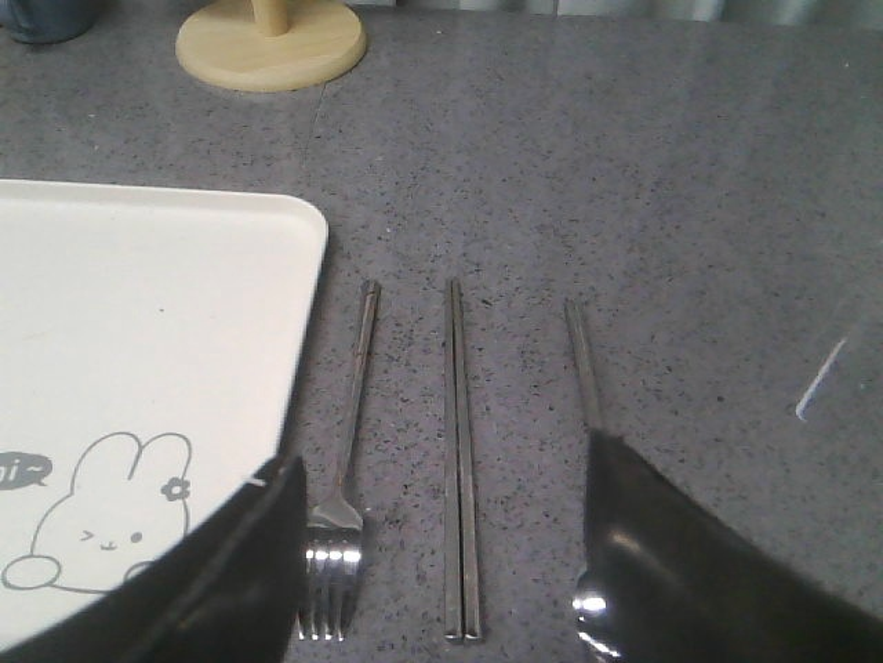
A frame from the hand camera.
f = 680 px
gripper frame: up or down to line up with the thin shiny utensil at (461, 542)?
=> Down.
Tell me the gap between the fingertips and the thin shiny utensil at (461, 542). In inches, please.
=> Approximately 6.9 in.
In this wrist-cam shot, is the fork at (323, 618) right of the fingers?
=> Nope.
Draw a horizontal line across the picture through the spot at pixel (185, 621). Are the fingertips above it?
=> Yep.
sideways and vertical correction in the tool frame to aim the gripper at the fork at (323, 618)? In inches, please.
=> 1.8 in to the left; 5.0 in down.
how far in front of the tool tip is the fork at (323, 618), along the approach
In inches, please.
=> Approximately 4.1 in.
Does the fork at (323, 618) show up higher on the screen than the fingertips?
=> Nope.
